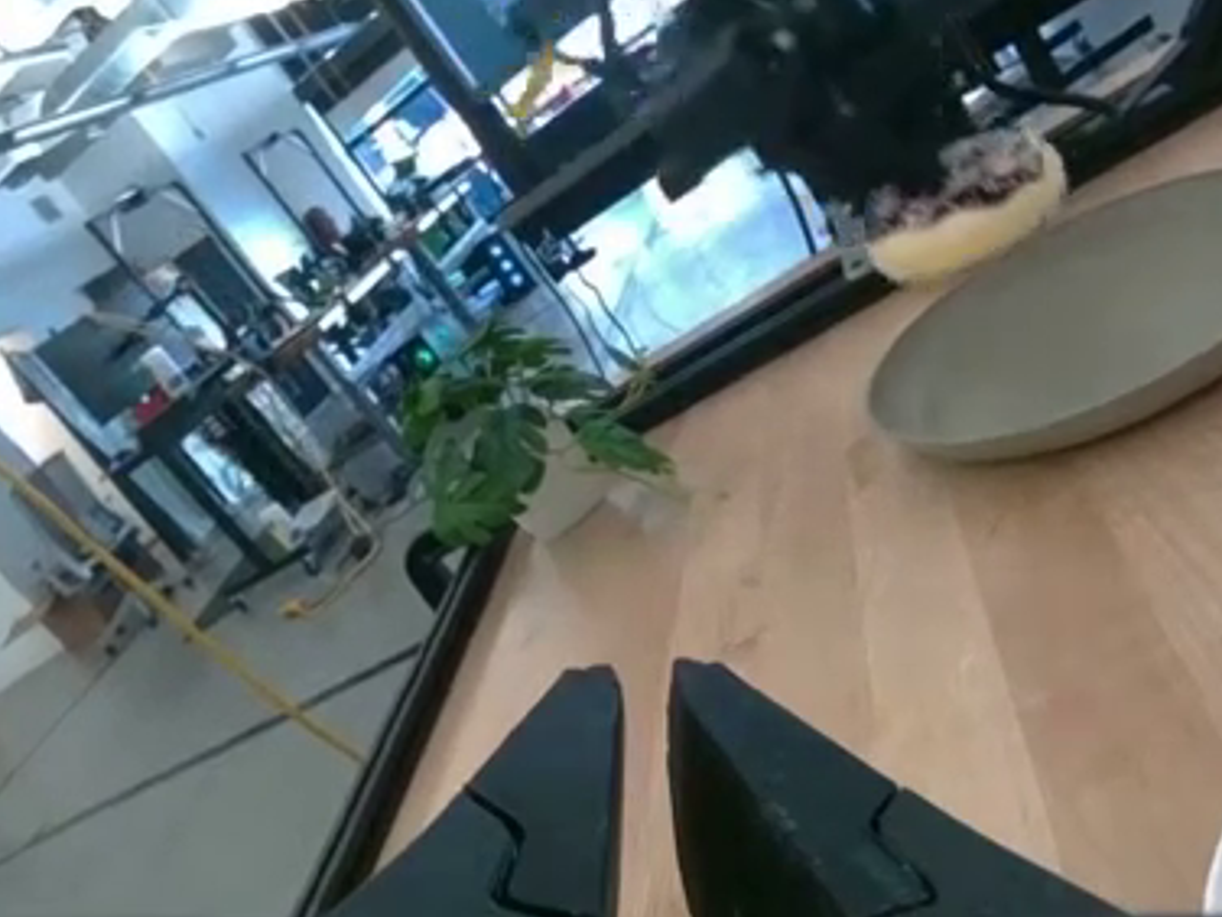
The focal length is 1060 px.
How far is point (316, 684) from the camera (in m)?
2.962
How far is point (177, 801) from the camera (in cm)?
284.5
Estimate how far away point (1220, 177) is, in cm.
44.9
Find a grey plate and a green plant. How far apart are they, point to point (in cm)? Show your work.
Grey plate: pixel (1135, 300), depth: about 44.8 cm
Green plant: pixel (485, 408), depth: about 64.0 cm
Gap in the image plane: about 28.9 cm
Depth gap = 64.0 - 44.8 = 19.2 cm
Straight-line distance = sqrt(gap in the image plane^2 + depth gap^2) = sqrt(28.9^2 + 19.2^2) = 34.7 cm
